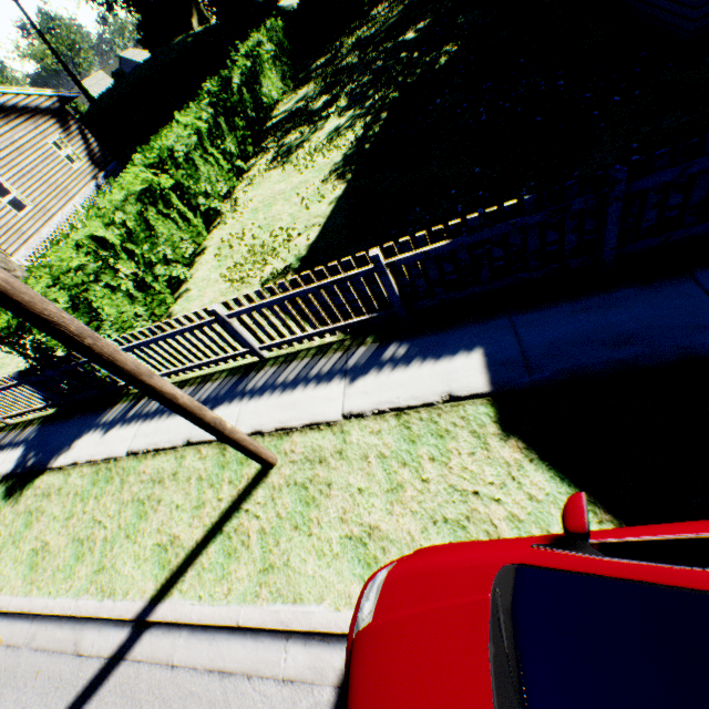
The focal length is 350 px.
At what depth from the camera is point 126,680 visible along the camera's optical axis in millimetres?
3775

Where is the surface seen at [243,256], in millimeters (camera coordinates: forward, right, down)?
(8750, -2748, -2420)

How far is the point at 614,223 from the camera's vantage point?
3754 mm

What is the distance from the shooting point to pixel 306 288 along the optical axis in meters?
4.76

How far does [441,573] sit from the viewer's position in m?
2.22

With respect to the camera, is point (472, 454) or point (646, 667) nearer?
point (646, 667)

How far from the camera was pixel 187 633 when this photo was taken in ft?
12.5

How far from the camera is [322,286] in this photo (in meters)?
4.71

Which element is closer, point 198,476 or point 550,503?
point 550,503

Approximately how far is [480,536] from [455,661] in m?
1.30

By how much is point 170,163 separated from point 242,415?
806 centimetres

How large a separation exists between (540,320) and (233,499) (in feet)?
14.2

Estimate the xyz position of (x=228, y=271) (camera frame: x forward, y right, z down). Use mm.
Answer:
(8617, -3056, -2006)

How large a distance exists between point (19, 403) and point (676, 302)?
11.7 metres

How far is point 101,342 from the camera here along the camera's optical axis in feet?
9.14

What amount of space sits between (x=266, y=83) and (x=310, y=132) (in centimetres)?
612

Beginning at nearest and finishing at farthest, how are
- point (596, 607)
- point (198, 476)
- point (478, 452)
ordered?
point (596, 607)
point (478, 452)
point (198, 476)

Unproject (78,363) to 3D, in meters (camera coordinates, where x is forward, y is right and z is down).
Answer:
(6.46, -5.04, 0.17)

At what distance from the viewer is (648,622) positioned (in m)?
1.51

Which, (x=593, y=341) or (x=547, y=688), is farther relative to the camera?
(x=593, y=341)

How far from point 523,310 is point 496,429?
1606 mm

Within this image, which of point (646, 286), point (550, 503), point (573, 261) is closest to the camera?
point (550, 503)

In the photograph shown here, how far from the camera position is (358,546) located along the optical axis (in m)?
3.49
